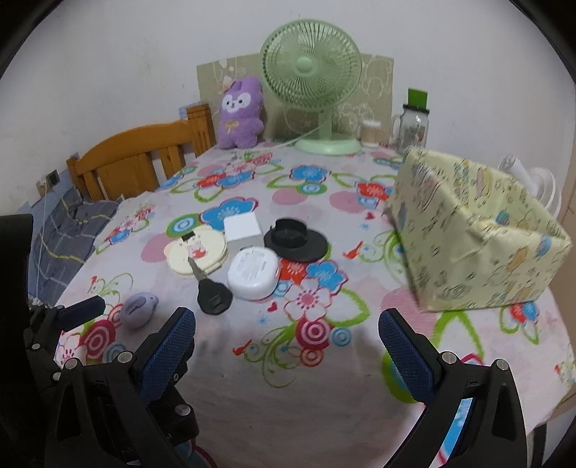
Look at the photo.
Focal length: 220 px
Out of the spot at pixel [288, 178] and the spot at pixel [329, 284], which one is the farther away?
That would be the spot at pixel [288, 178].
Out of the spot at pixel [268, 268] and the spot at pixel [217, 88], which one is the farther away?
That would be the spot at pixel [217, 88].
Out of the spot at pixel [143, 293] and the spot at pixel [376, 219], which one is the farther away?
That would be the spot at pixel [376, 219].
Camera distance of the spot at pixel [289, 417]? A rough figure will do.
11 centimeters, roughly.
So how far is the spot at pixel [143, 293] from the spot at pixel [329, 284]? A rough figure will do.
It's about 18 centimeters.
